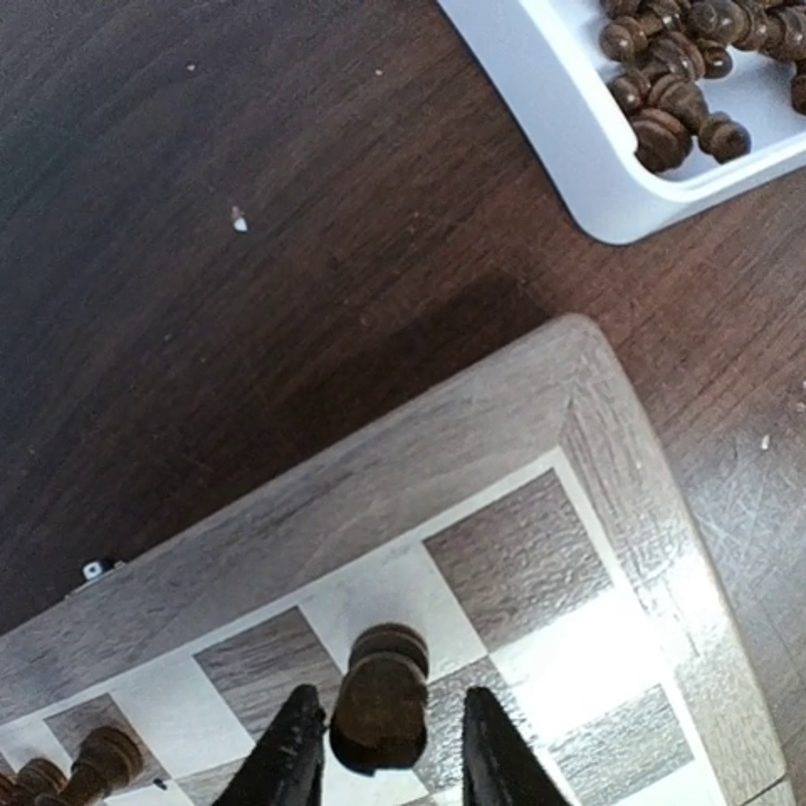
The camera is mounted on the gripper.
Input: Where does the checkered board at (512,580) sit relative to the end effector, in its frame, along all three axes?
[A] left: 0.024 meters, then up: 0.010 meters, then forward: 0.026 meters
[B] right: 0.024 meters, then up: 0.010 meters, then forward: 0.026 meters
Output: [B]
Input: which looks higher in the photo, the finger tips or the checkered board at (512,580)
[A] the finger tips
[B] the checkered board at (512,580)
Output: [B]
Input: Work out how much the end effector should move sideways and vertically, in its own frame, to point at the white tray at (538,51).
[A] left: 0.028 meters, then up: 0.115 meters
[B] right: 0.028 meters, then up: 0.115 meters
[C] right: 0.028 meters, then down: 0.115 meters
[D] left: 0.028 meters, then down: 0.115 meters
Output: [B]
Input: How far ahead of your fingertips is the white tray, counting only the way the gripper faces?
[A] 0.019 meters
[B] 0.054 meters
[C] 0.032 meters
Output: [B]
